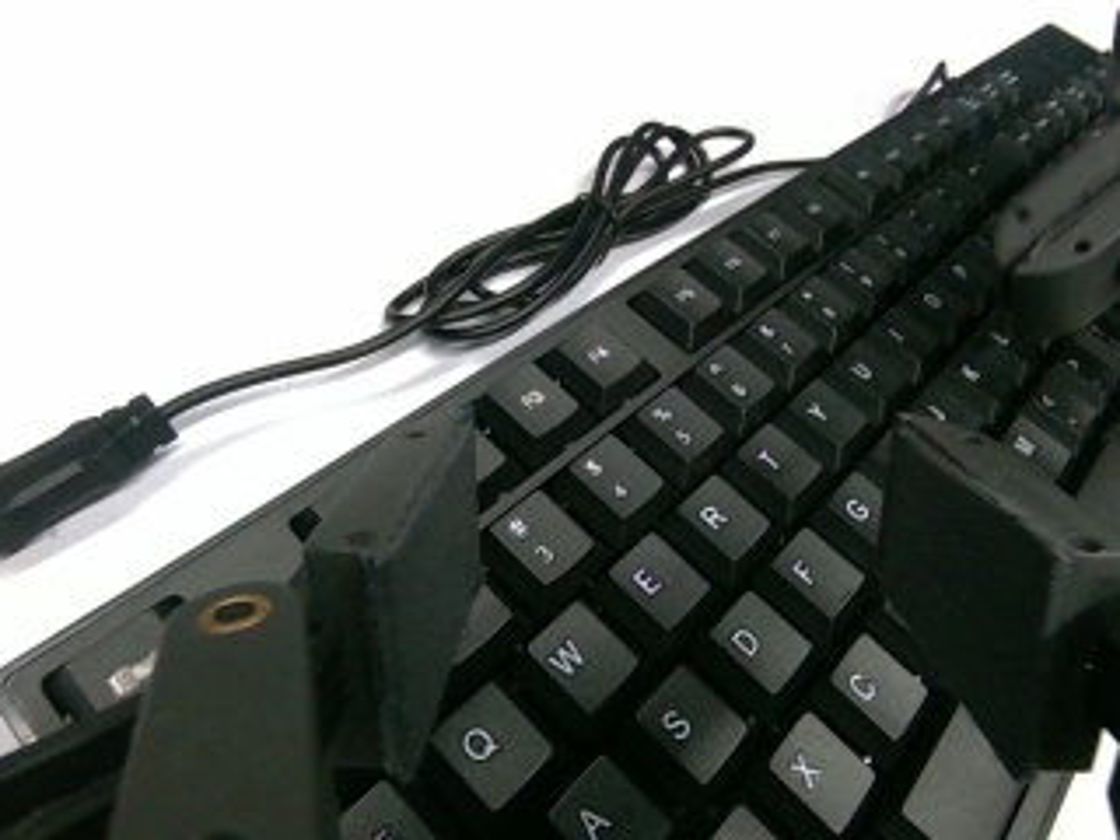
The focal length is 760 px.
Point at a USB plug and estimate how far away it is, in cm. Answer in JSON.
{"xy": [15, 498], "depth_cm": 12.7}
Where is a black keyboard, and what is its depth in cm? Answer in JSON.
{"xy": [694, 694], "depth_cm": 12.0}
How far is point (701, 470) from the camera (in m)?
0.151
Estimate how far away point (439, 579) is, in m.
0.083
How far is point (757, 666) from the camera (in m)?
0.125
